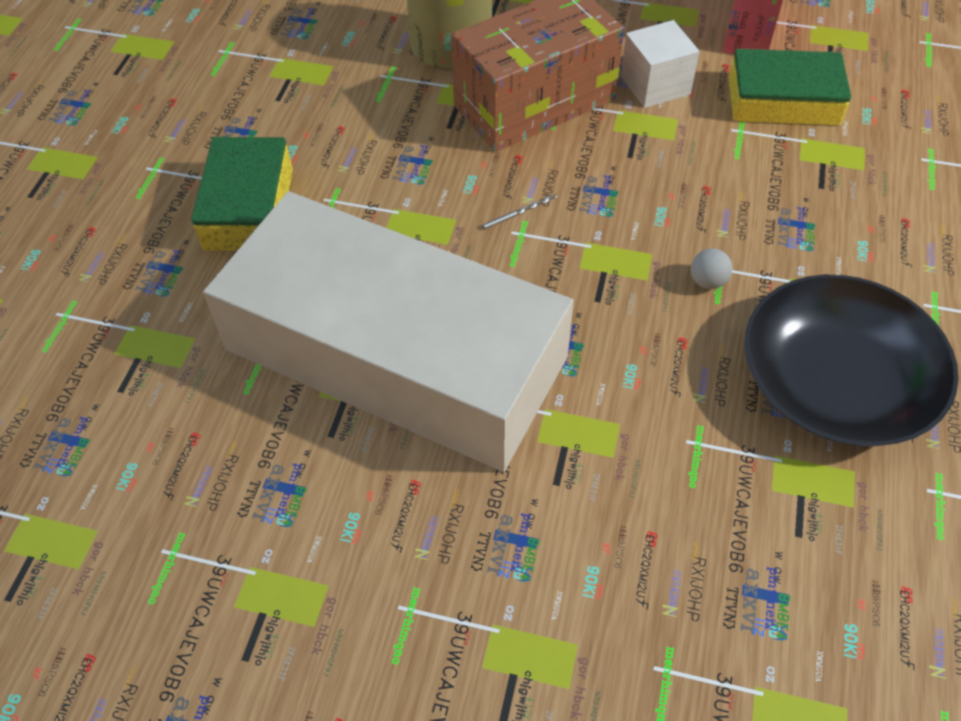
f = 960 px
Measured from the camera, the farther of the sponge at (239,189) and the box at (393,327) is the sponge.
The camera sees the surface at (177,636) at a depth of 57 cm.
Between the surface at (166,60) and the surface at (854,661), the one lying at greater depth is the surface at (166,60).
